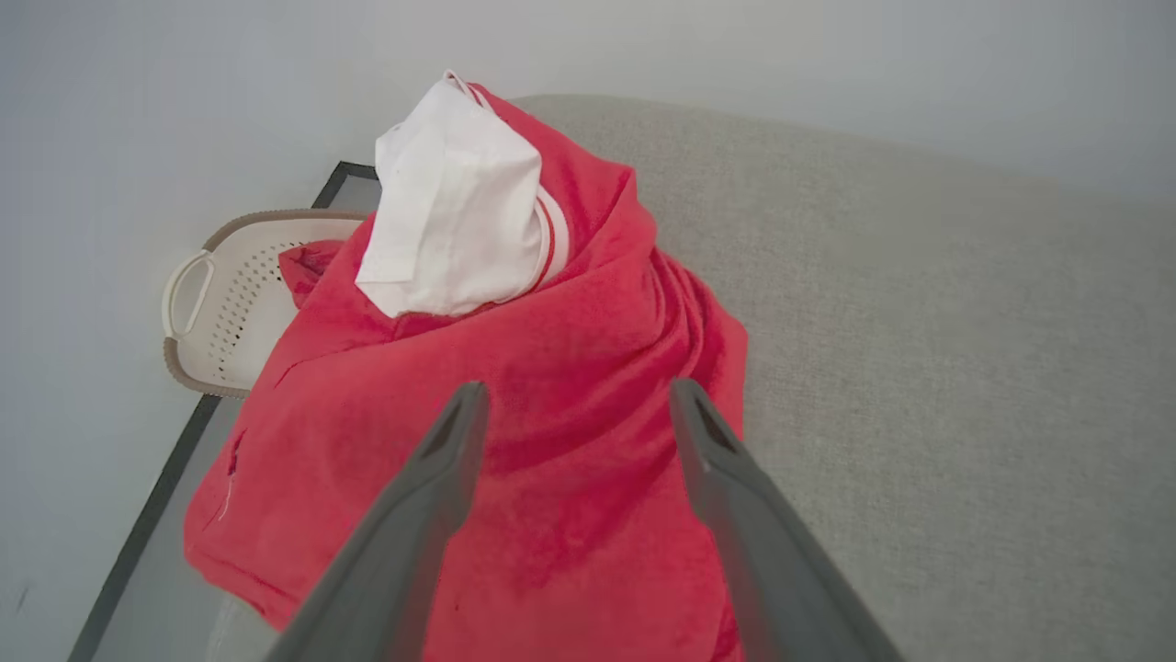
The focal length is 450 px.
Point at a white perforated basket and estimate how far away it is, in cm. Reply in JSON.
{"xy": [238, 313], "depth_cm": 60.9}
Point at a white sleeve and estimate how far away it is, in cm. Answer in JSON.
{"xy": [456, 211], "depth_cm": 21.3}
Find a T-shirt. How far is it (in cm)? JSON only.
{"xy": [552, 440], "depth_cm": 20.0}
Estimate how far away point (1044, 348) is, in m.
0.23
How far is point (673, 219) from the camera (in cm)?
29.7
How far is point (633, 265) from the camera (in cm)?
20.6
